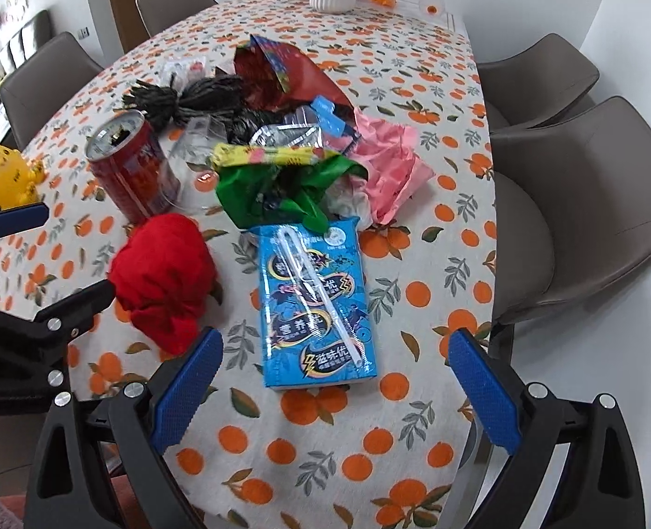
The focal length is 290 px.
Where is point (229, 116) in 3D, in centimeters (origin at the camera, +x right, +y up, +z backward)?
(-10.8, 16.3, -27.9)

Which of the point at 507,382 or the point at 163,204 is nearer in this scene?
the point at 507,382

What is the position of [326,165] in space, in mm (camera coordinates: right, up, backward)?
(0, 67, -186)

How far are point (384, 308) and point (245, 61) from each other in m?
0.303

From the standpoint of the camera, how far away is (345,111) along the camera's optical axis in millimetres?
279

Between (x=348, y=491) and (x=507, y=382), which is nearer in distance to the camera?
(x=507, y=382)

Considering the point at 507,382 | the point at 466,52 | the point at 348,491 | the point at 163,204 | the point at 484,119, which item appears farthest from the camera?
the point at 466,52

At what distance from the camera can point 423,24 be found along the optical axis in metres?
0.538

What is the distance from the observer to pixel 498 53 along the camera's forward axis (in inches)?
29.40

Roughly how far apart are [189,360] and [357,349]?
0.092m

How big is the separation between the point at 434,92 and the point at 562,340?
2.457 ft

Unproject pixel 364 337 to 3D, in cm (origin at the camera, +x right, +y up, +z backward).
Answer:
(2.2, -4.2, -15.9)

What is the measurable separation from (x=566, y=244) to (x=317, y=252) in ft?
2.393

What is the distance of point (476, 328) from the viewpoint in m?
0.205

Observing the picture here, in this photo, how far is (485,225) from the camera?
0.815 ft

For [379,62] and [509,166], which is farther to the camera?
[509,166]

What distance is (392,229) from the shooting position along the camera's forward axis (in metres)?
0.240

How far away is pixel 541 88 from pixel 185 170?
1.022 meters

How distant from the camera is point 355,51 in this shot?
15.80 inches

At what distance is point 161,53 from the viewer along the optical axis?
0.409 m

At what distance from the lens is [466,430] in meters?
0.170

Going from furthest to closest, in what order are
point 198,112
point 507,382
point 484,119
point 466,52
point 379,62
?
point 466,52, point 379,62, point 484,119, point 198,112, point 507,382

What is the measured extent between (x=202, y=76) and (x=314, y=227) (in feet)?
0.964
